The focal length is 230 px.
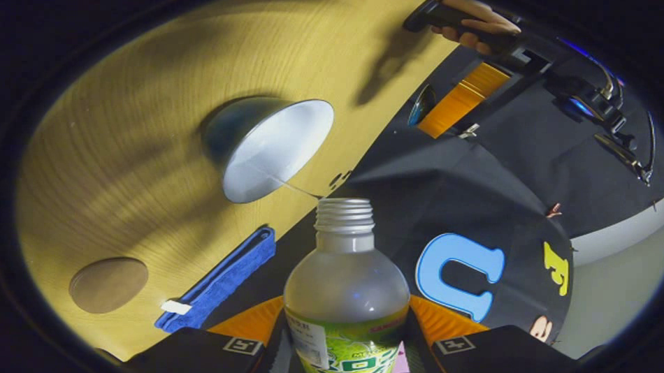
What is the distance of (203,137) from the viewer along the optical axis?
13.7 centimetres

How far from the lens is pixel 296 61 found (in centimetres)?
16.6

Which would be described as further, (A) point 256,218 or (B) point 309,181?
(B) point 309,181

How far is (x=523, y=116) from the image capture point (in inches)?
21.76

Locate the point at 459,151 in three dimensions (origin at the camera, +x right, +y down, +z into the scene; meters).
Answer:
(0.390, -0.136, 0.598)

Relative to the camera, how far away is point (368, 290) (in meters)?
0.078

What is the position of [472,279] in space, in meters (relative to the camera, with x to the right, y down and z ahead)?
(0.374, 0.271, 0.455)

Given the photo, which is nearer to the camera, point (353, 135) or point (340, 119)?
point (340, 119)

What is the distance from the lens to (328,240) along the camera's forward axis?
0.305 ft

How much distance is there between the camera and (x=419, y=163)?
0.621 metres

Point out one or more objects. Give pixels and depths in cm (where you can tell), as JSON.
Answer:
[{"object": "frosted green-labelled water bottle", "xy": [347, 304]}, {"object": "round brown coaster", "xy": [107, 284]}, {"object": "folded blue towel", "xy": [221, 279], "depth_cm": 28.8}, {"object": "cup", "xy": [273, 151]}]

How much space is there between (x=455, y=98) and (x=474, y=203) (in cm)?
50.8

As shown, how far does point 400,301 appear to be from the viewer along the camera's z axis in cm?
8.2

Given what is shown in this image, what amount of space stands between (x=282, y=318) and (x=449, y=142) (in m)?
0.702

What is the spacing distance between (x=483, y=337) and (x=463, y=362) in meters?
0.020

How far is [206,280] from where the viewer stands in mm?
264

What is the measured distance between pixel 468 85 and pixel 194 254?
33.1 cm

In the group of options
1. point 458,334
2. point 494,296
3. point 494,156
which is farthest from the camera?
point 494,156
